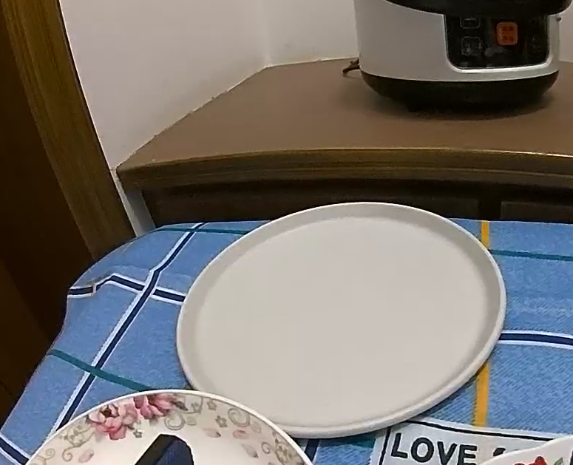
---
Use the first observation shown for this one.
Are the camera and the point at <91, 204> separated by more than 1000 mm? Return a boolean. false
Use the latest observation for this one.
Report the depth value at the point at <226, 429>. ~196 mm
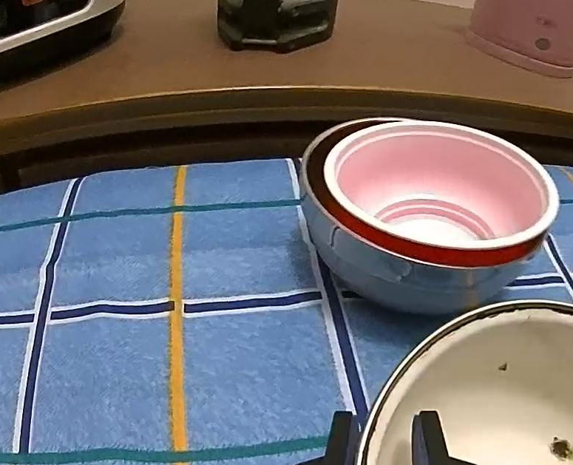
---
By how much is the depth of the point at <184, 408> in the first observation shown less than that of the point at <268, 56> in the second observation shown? 169 mm
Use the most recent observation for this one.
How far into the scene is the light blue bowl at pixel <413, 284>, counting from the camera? ~184 mm
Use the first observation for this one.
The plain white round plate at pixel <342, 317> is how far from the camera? ~267 mm
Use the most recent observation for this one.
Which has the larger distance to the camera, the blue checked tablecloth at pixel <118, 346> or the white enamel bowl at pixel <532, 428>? the blue checked tablecloth
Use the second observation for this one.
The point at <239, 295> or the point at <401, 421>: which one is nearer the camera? the point at <401, 421>
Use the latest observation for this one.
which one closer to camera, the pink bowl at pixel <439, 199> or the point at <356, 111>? the pink bowl at pixel <439, 199>
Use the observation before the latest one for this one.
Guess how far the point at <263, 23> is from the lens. ~729 mm
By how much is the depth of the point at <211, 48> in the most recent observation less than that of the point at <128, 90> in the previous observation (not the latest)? 82 mm
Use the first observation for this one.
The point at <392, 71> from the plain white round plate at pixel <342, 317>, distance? ~250 mm
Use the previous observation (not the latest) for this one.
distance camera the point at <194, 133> ~502 mm
